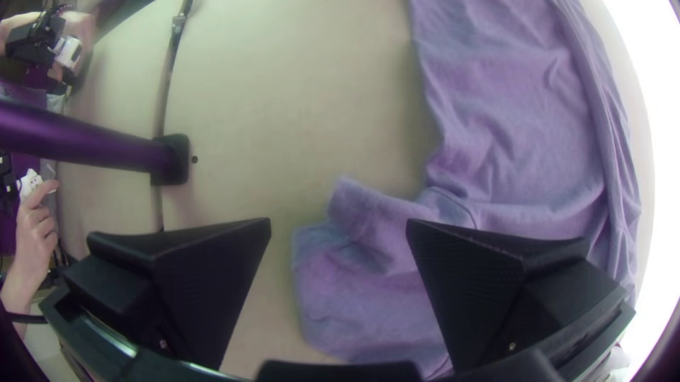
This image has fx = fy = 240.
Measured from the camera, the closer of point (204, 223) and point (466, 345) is point (466, 345).
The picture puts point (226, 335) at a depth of 3 in.
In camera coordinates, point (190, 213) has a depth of 7 in.
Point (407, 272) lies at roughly 6 in from the camera.
